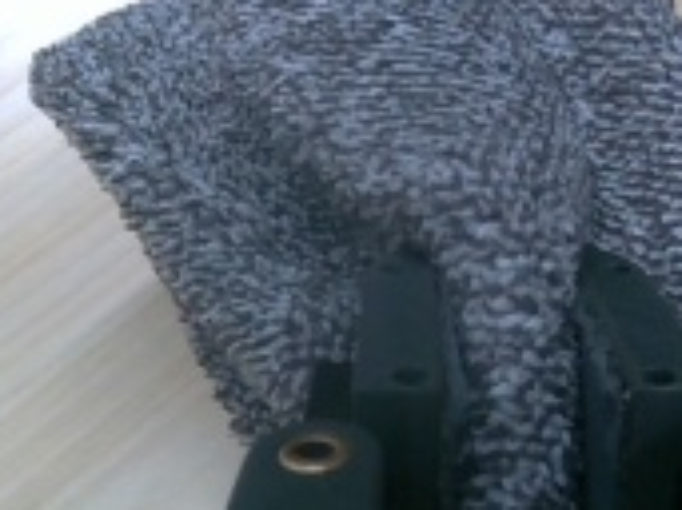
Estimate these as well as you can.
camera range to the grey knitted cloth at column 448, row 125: 9.6 centimetres
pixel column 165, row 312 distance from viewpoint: 19.5 centimetres
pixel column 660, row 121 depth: 10.0 centimetres
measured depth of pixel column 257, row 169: 10.8 centimetres
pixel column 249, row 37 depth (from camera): 10.9 centimetres
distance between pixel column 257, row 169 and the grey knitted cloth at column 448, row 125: 2.6 centimetres
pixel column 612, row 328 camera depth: 8.0 centimetres
